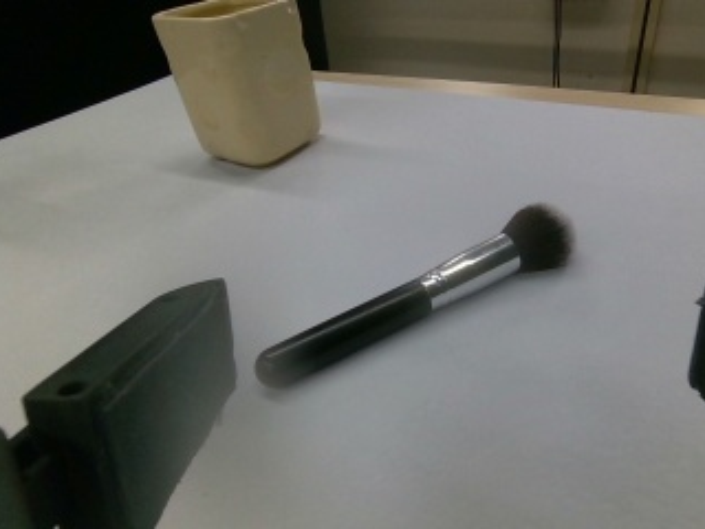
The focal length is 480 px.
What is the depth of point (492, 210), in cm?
29.1
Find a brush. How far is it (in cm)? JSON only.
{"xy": [529, 247], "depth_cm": 23.4}
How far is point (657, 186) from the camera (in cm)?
29.5
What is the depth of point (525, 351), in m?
0.202
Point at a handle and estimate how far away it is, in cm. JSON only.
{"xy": [338, 336], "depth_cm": 20.3}
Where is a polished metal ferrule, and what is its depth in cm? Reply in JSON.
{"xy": [485, 263], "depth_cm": 22.8}
